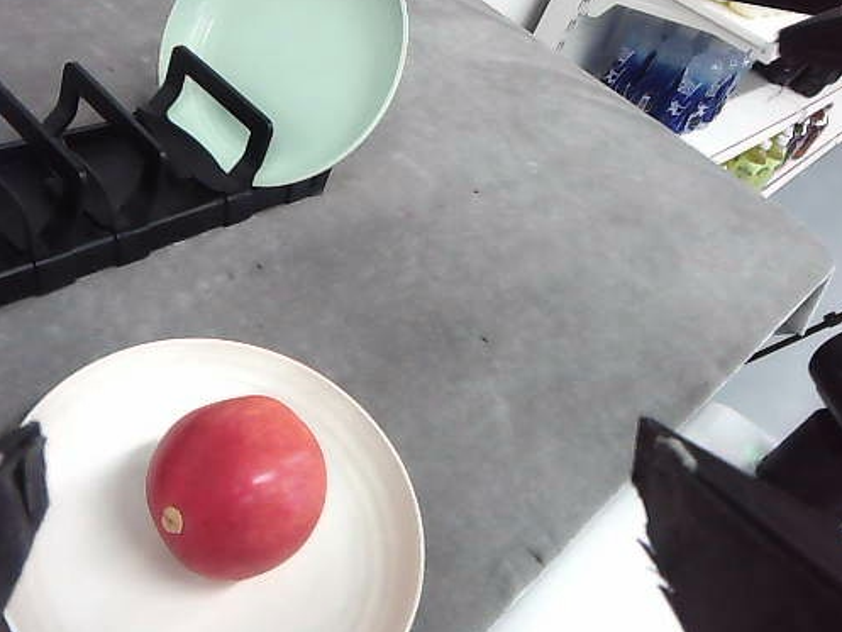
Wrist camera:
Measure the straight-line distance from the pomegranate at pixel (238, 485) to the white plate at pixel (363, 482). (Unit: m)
0.118 meters.
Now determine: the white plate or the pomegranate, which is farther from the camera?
The white plate.
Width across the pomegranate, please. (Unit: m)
0.076 meters.
